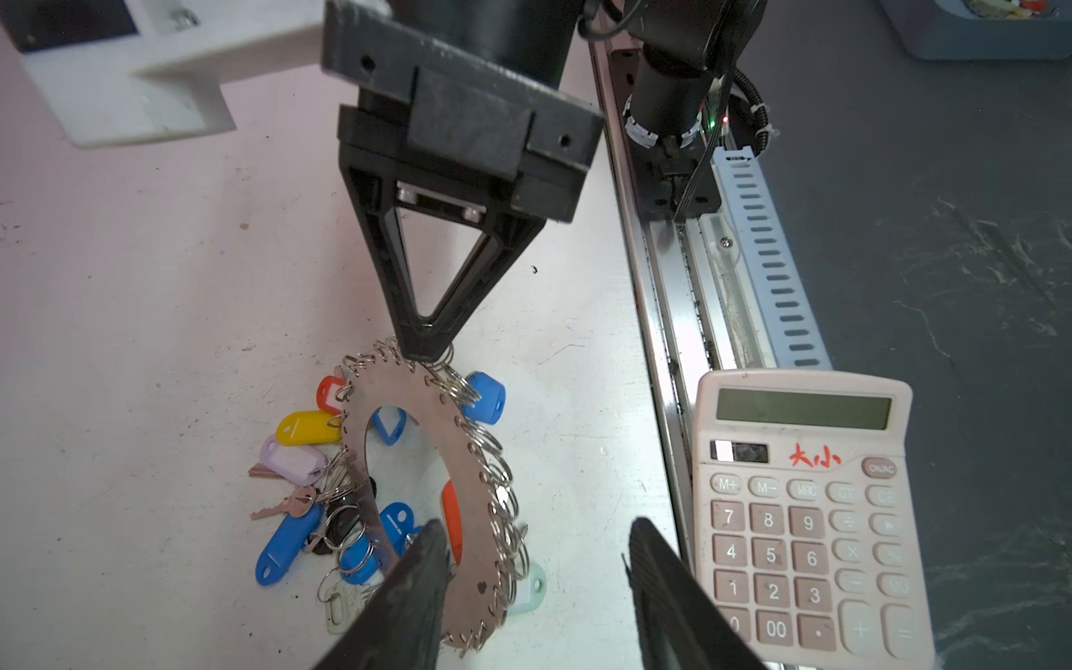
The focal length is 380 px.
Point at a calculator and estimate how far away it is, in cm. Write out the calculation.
Pixel: (809, 566)
Edge pixels: (694, 521), (914, 518)
Apparent size = sqrt((914 - 694)^2 + (521 - 518)^2) = 220 px
Real size: about 11.9 cm
Distance = focal length * real size / apparent size = 380 * 11.9 / 220 = 20.6 cm
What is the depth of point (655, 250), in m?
0.308
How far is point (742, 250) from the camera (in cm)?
30.5
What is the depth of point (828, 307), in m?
0.286
